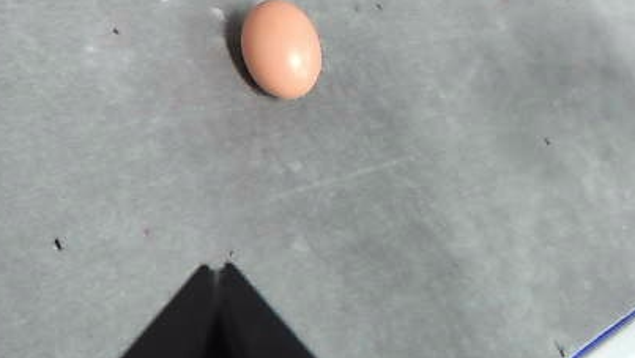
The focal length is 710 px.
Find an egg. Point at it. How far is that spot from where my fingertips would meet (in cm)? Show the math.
Where the fingertips would meet: at (224, 283), depth ≈ 12.3 cm
Egg: at (281, 48), depth ≈ 39.5 cm
Ahead = object depth - fingertip depth = 39.5 - 12.3 = 27.2 cm
Right of the fingertips ≈ 3.4 cm
Down from the fingertips ≈ -6.5 cm
Straight-line distance = sqrt(ahead^2 + right^2 + down^2) = sqrt(27.2^2 + 3.4^2 + (-6.5)^2) = 28.2 cm
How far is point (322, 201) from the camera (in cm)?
39.9
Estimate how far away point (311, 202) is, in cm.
39.4
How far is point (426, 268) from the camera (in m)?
0.416
